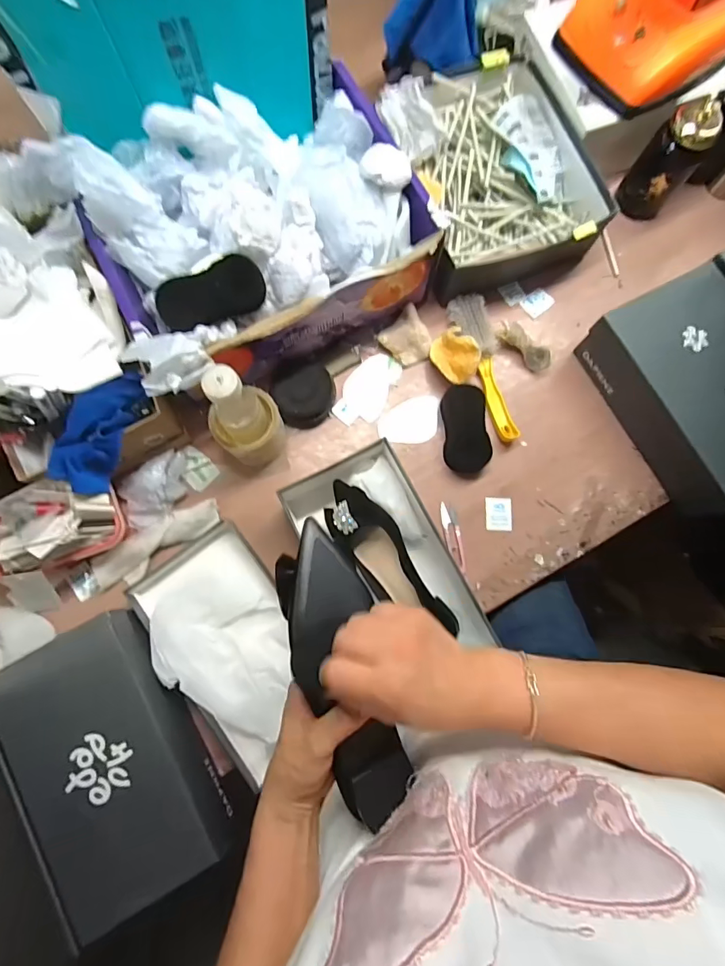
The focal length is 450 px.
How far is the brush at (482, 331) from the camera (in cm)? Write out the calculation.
Edges: (460, 296), (508, 445)
True size parallel to the image plane ≈ 23.2 cm
Size in pixels = √((508 - 460)² + (445 - 296)²) = 157 px
Depth = focal length · true size / size in pixels = 450 · 23.2 / 157 = 66.5 cm
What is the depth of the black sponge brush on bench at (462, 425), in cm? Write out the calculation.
Edges: (462, 383), (469, 479)
True size parallel to the image plane ≈ 13.8 cm
Size in pixels = √((469 - 462)² + (479 - 383)²) = 96 px
Depth = focal length · true size / size in pixels = 450 · 13.8 / 96 = 64.7 cm
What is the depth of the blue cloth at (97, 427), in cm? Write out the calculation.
Edges: (130, 372), (73, 492)
True size parallel to the image plane ≈ 16.5 cm
Size in pixels = √((130 - 73)² + (492 - 372)²) = 133 px
Depth = focal length · true size / size in pixels = 450 · 16.5 / 133 = 55.8 cm
